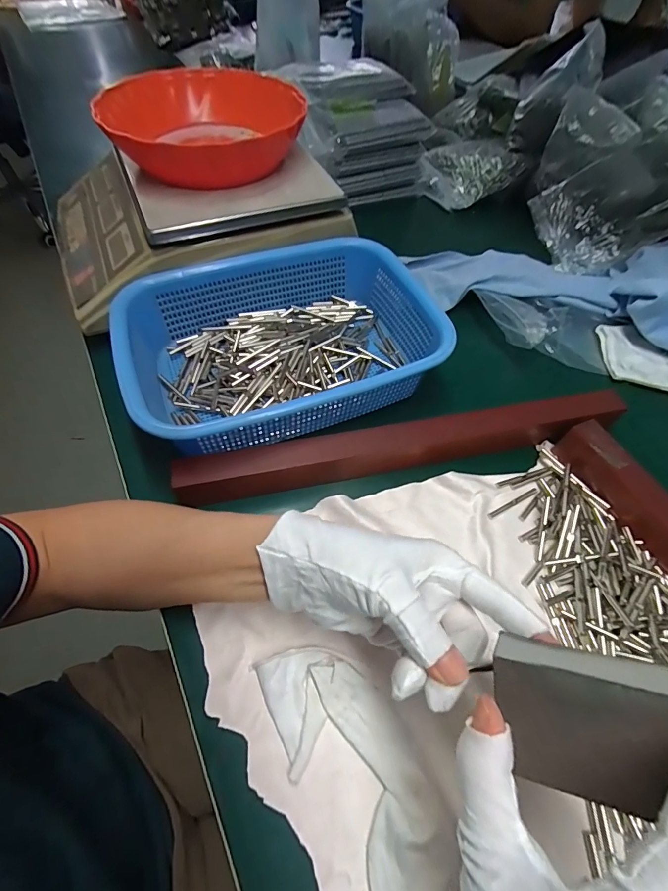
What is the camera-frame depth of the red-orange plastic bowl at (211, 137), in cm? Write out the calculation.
Edges: (90, 112), (306, 112)
Real size across the line of sight ≈ 23.7 cm
Apparent size = 306 − 90 = 216 px
Focal length ≈ 390 px
Depth = focal length × real size ÷ apparent size = 390 × 23.7 ÷ 216 = 42.8 cm
